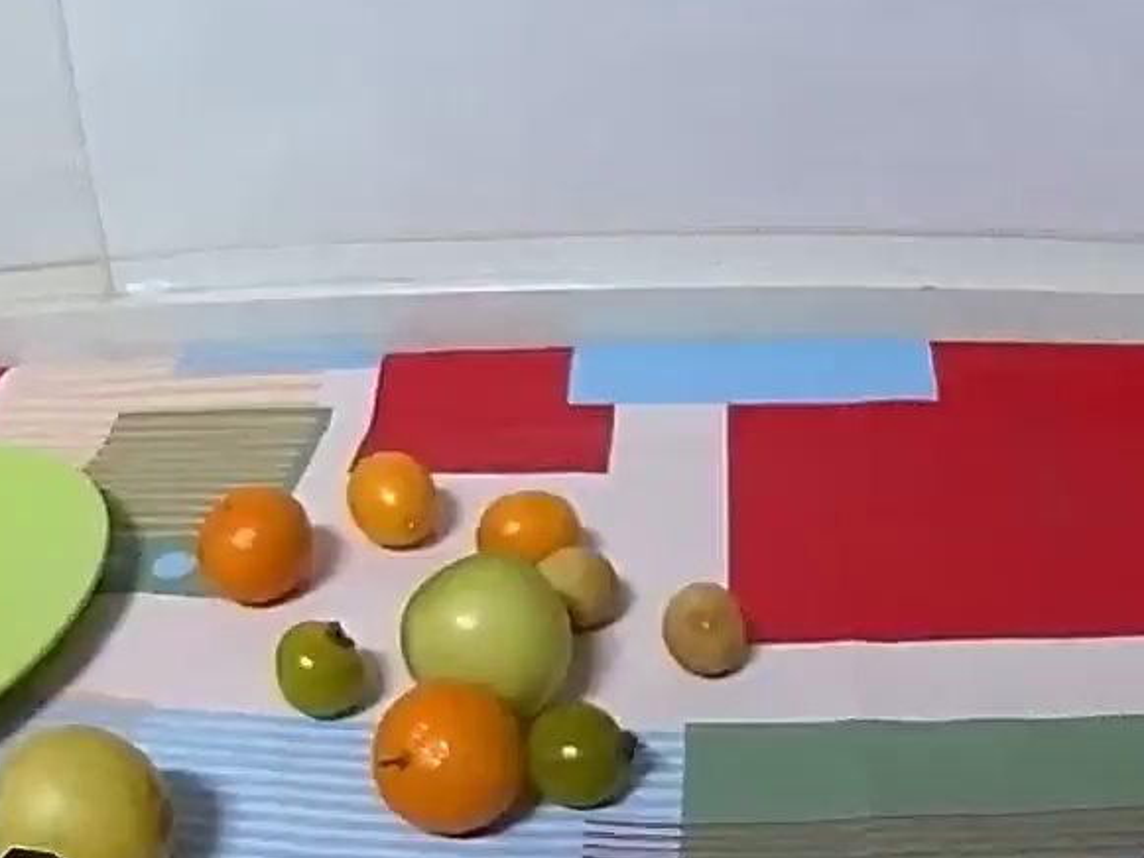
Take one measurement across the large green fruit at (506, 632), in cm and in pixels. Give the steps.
Physical span ≈ 4.8 cm
Endpoints: (411, 596), (569, 657)
Apparent span = √((569 - 411)² + (657 - 596)²) = 169 px
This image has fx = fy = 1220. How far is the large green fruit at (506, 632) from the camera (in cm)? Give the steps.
Distance from the camera = focal length × physical span / apparent span = 1220 × 4.8 / 169 = 34.7 cm
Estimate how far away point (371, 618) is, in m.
0.403
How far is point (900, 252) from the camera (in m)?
0.523
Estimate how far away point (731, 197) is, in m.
0.523
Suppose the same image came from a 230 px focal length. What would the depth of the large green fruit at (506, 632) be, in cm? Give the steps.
Distance from the camera = focal length × physical span / apparent span = 230 × 4.8 / 169 = 6.5 cm
